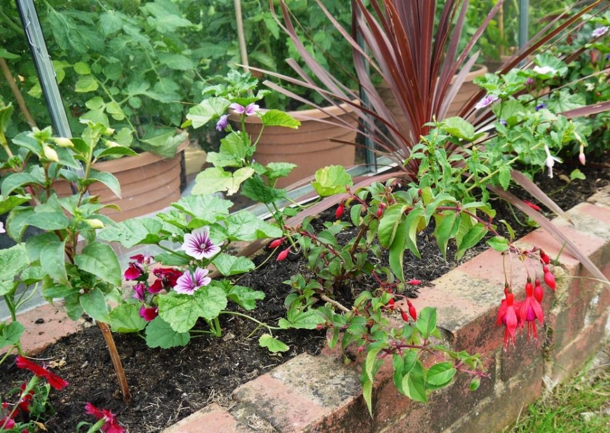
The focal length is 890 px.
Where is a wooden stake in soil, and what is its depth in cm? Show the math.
Location: (115, 362)
Opposite edges: (102, 322), (129, 403)
Apparent span = sqrt((129 - 102)^2 + (403 - 322)^2) = 85 px
Real span ≈ 12.2 cm
Distance = focal length * real span / apparent span = 890 * 12.2 / 85 = 127.7 cm
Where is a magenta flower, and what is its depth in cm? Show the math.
Location: (199, 244)
Opposite edges: (184, 235), (217, 252)
Apparent span = sqrt((217 - 184)^2 + (252 - 235)^2) = 37 px
Real span ≈ 5.4 cm
Distance = focal length * real span / apparent span = 890 * 5.4 / 37 = 129.9 cm
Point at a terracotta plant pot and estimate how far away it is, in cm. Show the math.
Location: (139, 183)
Opposite edges: (58, 193), (181, 171)
Apparent span = sqrt((181 - 58)^2 + (193 - 171)^2) = 125 px
Real span ≈ 25.7 cm
Distance = focal length * real span / apparent span = 890 * 25.7 / 125 = 183.0 cm
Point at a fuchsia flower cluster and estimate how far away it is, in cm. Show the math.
Location: (526, 306)
Opposite edges: (504, 348), (549, 258)
Apparent span = sqrt((549 - 504)^2 + (348 - 258)^2) = 101 px
Real span ≈ 13.8 cm
Distance = focal length * real span / apparent span = 890 * 13.8 / 101 = 121.6 cm
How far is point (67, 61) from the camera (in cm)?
168.1
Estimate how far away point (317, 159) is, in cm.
208.8
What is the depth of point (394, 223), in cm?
124.2
